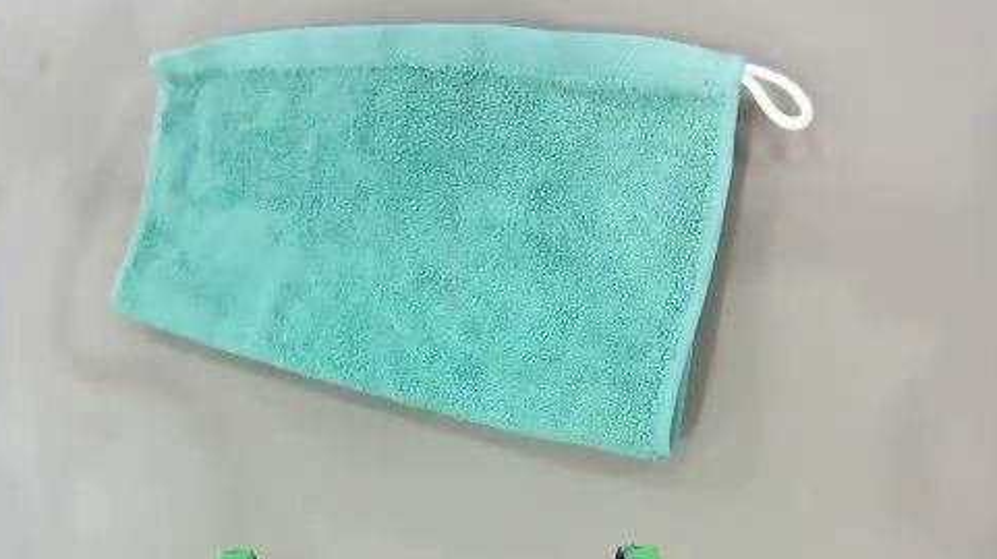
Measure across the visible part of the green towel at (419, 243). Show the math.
Physical size ≈ 18.7 cm
Opposite edges: (393, 399), (458, 25)
Size in pixels = √((458 − 393)² + (399 − 25)²) = 380 px
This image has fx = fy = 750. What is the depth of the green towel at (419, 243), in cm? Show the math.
Depth = focal length × physical size ÷ size in pixels = 750 × 18.7 ÷ 380 = 36.9 cm
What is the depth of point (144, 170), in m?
0.468
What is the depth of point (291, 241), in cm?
39.6
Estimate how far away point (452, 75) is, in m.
0.339
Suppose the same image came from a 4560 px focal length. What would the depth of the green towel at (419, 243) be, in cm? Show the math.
Depth = focal length × physical size ÷ size in pixels = 4560 × 18.7 ÷ 380 = 224.4 cm
